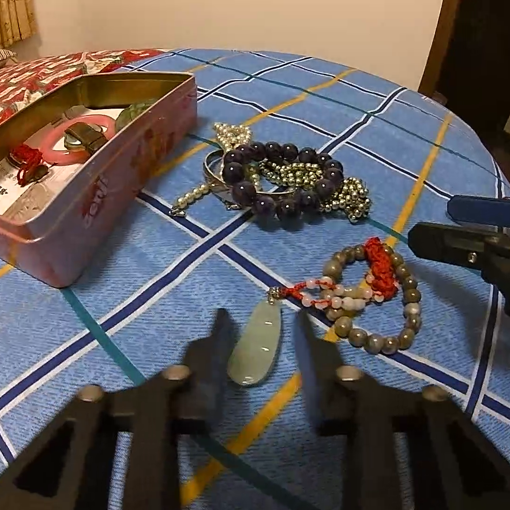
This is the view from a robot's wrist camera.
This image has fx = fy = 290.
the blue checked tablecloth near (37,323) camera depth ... 10.8 cm
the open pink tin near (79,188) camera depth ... 11.7 cm
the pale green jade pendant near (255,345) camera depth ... 11.4 cm
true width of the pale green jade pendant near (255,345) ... 1.7 cm
